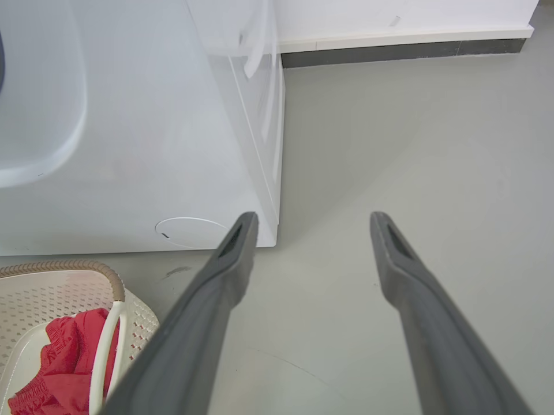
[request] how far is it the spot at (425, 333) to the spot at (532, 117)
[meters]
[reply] Close to 0.808 meters.
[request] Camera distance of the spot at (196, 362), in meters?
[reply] Around 0.065 meters.
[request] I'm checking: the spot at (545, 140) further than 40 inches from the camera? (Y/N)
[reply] N
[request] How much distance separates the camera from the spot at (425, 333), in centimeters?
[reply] Close to 6.6 centimeters.
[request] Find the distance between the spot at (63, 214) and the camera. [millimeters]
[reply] It's 413 millimeters away.
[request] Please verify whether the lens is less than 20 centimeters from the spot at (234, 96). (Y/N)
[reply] N
